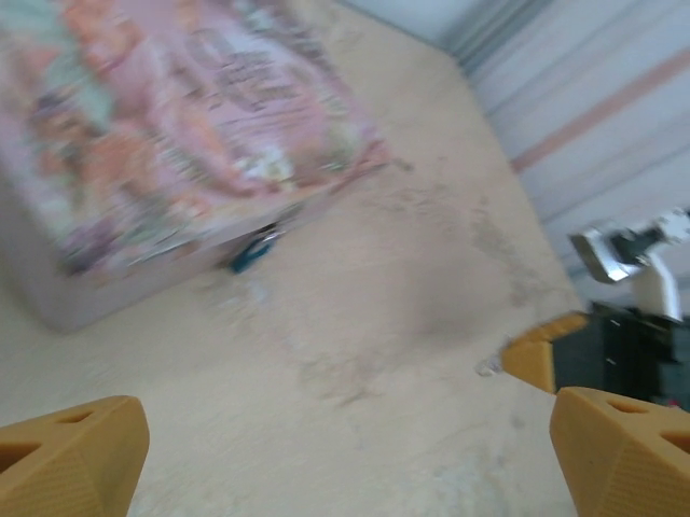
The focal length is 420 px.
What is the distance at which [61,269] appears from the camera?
0.157m

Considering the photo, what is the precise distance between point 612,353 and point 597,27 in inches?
25.53

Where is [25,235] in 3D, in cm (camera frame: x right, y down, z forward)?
(-12.7, -0.8, 16.8)

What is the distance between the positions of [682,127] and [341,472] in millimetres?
696

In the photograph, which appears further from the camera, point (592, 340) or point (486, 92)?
point (486, 92)

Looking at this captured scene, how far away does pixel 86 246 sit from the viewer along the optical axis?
160 mm

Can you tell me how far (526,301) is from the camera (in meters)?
0.554

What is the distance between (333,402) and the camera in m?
0.302

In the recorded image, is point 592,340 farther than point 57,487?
Yes

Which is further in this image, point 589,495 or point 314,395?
point 314,395

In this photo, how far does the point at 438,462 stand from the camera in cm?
33.8

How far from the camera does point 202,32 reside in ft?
0.837

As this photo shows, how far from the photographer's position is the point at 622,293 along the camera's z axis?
681 millimetres

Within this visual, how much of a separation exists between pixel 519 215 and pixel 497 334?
263 millimetres

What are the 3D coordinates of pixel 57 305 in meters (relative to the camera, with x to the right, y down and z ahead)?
(-0.128, 0.022, 0.188)

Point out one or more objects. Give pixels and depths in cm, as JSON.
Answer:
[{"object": "padlock", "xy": [253, 251], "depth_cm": 26.8}, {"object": "pink illustrated tin", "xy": [162, 129], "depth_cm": 20.7}]

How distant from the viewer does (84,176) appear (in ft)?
0.562

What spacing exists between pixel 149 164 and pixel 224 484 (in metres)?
0.178
